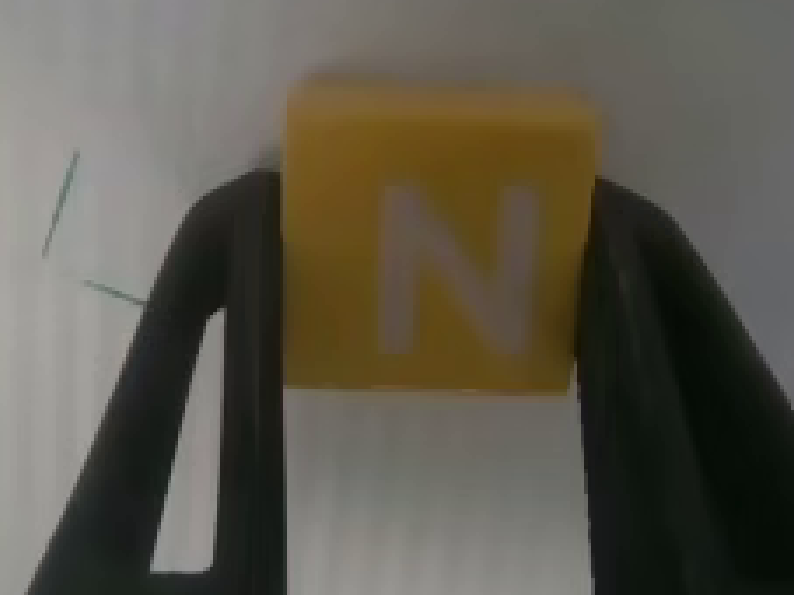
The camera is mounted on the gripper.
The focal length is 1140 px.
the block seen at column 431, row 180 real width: 1.2 inches
